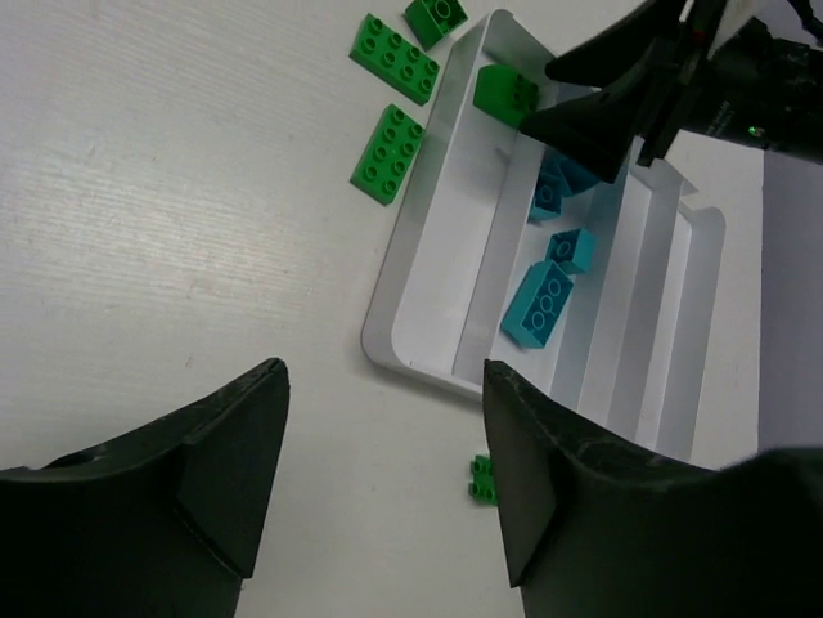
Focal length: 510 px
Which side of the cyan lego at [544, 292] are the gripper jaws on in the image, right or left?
left
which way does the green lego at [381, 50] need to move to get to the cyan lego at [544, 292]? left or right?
right
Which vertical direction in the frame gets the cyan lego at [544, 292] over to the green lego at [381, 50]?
up
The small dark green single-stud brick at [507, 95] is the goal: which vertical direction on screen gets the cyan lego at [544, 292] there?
up
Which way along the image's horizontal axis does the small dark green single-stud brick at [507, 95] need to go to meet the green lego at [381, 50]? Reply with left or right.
left
